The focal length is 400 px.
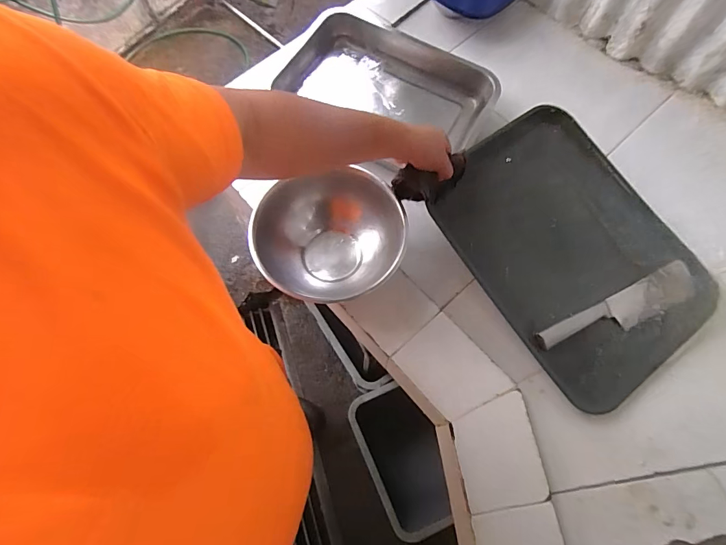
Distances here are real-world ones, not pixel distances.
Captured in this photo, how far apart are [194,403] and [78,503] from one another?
0.071 meters

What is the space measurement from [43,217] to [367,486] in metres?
1.384

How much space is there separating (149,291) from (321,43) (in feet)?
2.574

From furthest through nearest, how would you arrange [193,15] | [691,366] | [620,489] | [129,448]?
[193,15]
[691,366]
[620,489]
[129,448]

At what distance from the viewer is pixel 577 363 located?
606mm

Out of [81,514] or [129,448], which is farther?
[129,448]

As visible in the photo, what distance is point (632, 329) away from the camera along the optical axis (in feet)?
2.078

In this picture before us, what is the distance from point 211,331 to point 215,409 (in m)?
0.051

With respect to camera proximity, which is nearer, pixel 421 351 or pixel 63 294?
pixel 63 294

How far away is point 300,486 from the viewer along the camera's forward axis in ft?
1.411

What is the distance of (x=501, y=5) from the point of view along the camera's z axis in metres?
0.879

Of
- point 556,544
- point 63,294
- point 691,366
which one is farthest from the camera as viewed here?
point 691,366

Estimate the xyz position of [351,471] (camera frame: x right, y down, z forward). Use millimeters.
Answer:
(-41, 682, 1358)

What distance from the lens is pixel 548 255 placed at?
2.054ft

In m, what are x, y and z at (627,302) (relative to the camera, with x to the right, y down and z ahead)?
(0.435, 0.048, 0.650)

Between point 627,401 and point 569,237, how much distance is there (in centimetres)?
26.9

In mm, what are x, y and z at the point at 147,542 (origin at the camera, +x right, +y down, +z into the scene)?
(-123, 153, 225)

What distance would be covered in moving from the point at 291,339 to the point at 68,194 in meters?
1.341

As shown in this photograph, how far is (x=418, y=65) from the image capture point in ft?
2.725

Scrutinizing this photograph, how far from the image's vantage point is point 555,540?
1.703 ft

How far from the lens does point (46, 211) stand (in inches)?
6.97

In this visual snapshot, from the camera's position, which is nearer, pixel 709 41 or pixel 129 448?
pixel 129 448

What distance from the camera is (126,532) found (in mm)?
212
